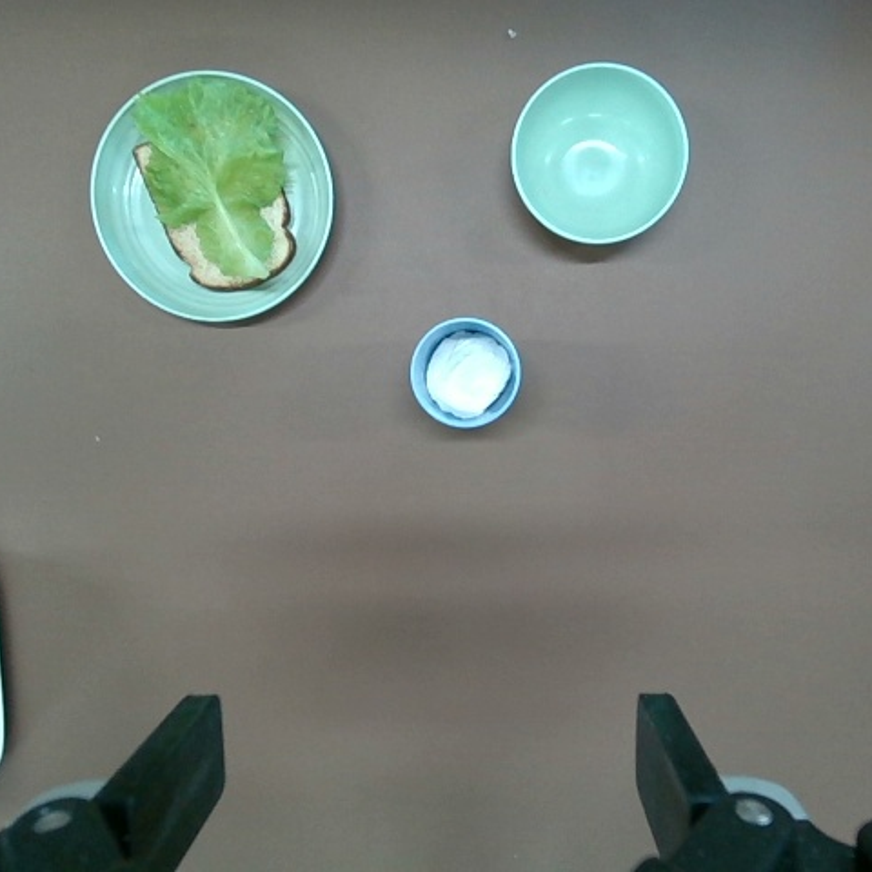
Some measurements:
Measure the width of the light-blue cup near column 460, row 326 from the image. Use a full sentence.
Answer: Measured across, the light-blue cup near column 460, row 326 comes to 0.084 m.
The pale green bowl near column 602, row 137 from the light-blue cup near column 460, row 326, distance? Use a full sentence.
Answer: The Euclidean distance from the pale green bowl near column 602, row 137 to the light-blue cup near column 460, row 326 measures 0.197 m.
I'm about to grab the pale green bowl near column 602, row 137. How wide is it? Use a full sentence.
Answer: The pale green bowl near column 602, row 137 measures 0.136 m across.
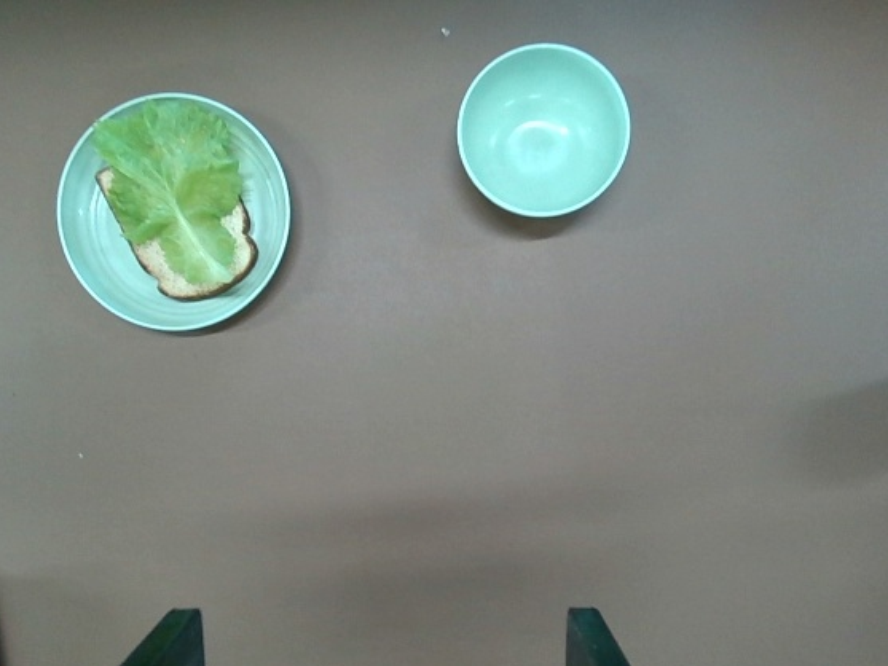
The green plate near column 96, row 250 from the pale green bowl near column 542, row 126, distance? Use a full sentence.
Answer: The Euclidean distance from the green plate near column 96, row 250 to the pale green bowl near column 542, row 126 measures 0.397 m.
